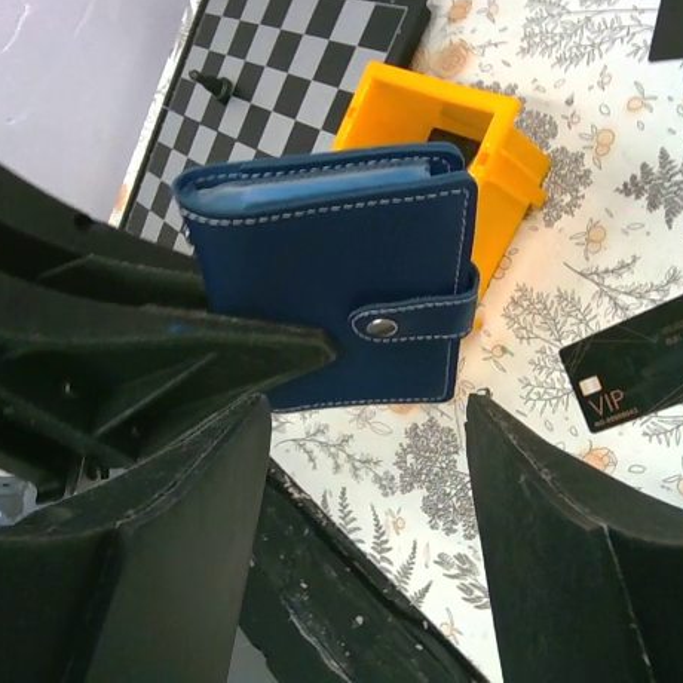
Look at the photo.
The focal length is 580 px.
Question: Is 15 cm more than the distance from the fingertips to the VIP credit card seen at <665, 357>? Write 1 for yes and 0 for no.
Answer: 0

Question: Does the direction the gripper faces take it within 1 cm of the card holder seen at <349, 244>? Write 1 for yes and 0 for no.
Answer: 0

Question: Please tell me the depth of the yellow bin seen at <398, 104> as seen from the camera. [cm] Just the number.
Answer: 38.8

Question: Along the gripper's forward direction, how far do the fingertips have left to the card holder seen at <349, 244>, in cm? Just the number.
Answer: 3.6

